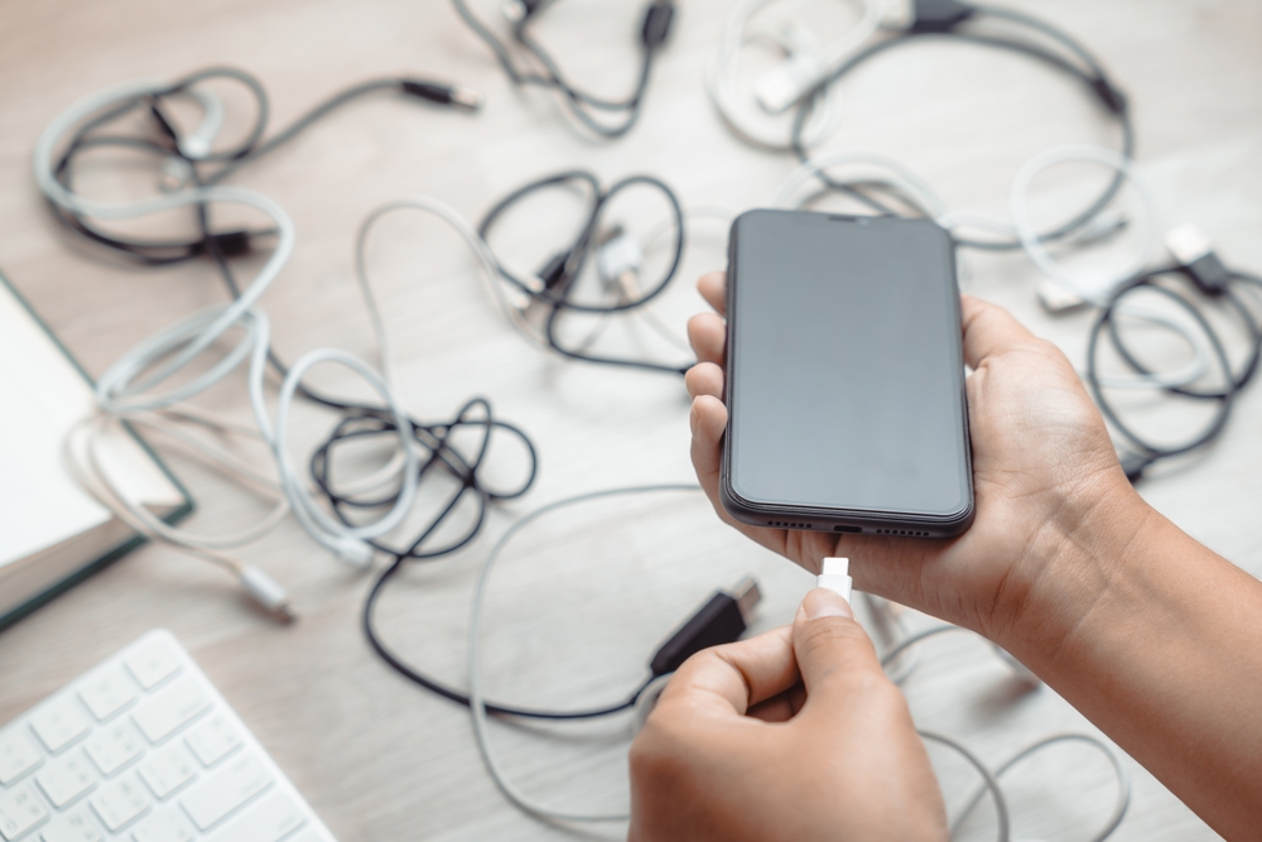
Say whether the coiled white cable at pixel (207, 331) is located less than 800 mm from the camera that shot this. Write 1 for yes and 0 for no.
1
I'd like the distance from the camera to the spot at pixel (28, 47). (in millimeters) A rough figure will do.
489 mm
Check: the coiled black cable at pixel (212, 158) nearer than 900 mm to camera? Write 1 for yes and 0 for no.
1
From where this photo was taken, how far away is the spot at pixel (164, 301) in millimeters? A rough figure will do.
464 mm
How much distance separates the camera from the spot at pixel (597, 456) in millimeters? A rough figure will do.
444 mm
